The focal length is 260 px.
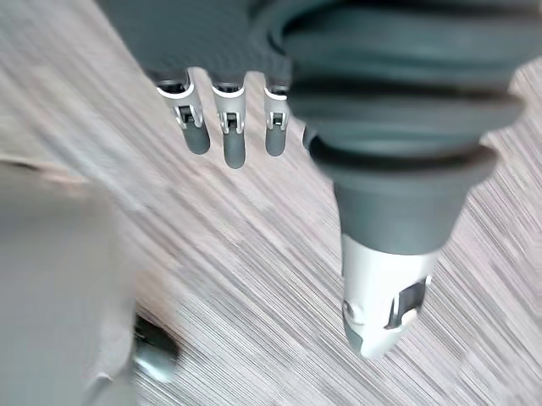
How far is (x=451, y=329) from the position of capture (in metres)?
0.74

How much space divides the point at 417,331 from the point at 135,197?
78.2 centimetres

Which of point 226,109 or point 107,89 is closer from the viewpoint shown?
point 226,109

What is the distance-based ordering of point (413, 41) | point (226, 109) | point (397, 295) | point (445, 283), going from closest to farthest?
point (413, 41), point (397, 295), point (226, 109), point (445, 283)

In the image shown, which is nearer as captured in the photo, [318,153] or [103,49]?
[318,153]

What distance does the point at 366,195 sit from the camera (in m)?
0.07

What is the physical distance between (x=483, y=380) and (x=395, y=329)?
100.0 cm

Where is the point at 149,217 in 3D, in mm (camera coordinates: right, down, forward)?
(-252, 16, 504)

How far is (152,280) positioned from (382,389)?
24.90 inches

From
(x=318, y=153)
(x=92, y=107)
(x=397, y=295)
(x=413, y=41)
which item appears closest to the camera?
(x=413, y=41)

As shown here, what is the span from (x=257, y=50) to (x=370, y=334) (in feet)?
0.39

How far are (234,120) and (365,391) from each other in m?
0.75

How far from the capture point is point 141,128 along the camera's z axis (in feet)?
1.68

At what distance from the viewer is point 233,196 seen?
56.0 centimetres

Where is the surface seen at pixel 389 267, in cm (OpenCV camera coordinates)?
(3.9, 2.0, 8.8)

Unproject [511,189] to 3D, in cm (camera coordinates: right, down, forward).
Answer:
(80.7, -6.8, 87.4)

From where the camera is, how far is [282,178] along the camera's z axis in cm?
60.0

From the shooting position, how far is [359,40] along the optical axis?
0.05m

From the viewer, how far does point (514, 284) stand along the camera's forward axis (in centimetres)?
84.6

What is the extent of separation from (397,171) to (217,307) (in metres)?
0.55

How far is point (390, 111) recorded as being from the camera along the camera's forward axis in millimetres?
54

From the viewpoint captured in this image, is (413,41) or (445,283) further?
(445,283)

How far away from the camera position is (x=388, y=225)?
0.236ft
